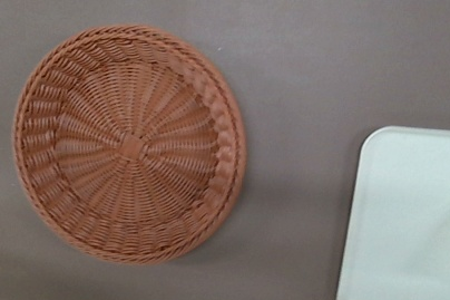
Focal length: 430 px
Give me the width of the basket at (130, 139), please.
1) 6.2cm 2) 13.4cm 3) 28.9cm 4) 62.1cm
3) 28.9cm
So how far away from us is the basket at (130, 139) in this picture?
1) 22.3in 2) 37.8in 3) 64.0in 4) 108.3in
1) 22.3in
